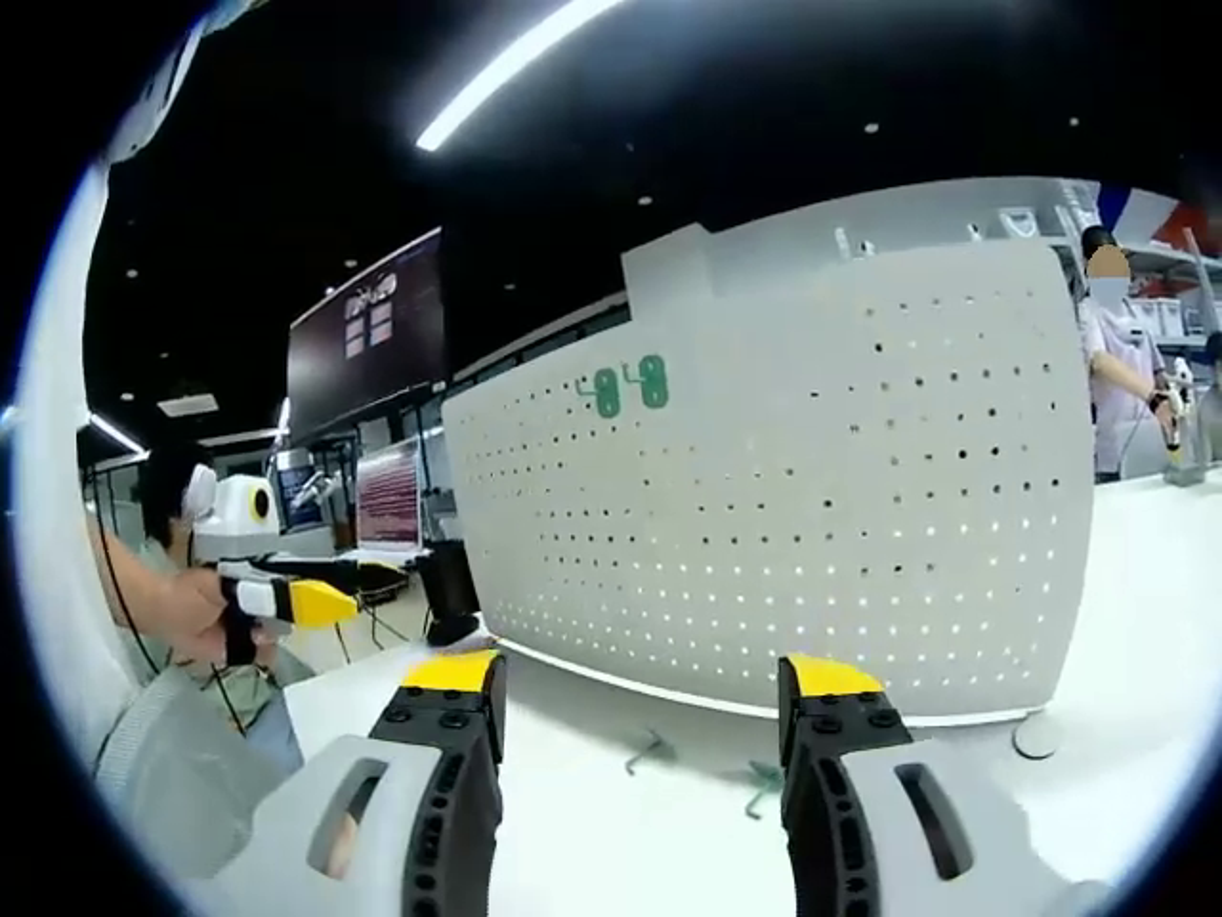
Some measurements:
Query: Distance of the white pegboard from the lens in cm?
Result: Roughly 23.9 centimetres
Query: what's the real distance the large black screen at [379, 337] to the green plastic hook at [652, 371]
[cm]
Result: Roughly 68.0 centimetres
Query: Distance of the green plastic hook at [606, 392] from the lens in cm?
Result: Roughly 36.5 centimetres
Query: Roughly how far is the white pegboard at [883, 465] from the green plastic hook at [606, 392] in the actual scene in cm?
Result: Roughly 24.2 centimetres
